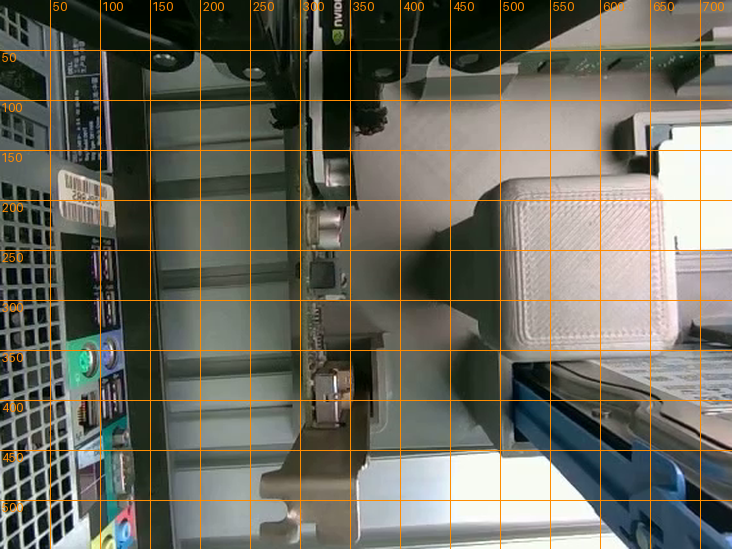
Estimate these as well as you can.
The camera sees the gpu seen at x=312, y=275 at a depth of 0.147 meters.
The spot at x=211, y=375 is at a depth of 0.224 meters.
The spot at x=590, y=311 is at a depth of 0.077 meters.
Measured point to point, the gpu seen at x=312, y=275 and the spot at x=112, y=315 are 0.101 meters apart.
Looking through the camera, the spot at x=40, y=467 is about 0.152 meters away.
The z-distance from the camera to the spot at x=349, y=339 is 0.212 meters.
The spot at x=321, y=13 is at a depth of 0.136 meters.
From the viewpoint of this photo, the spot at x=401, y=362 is 0.220 meters away.
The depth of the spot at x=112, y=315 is 0.199 meters.
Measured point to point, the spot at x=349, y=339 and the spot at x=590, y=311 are 0.143 meters apart.
